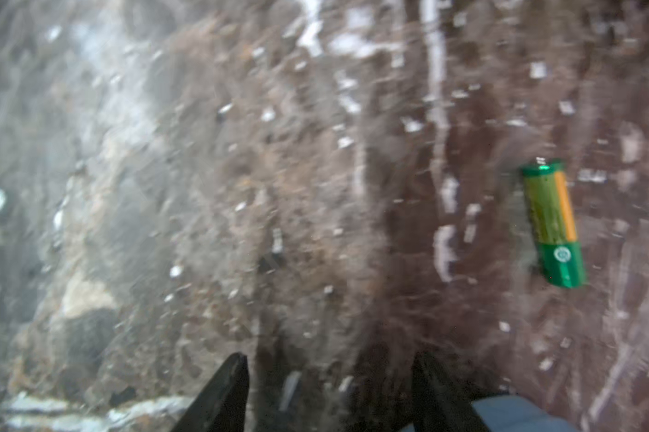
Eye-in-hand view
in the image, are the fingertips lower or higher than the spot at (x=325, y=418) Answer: higher
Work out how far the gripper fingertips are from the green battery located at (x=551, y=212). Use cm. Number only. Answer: 10.3
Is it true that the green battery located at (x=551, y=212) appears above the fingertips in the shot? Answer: yes
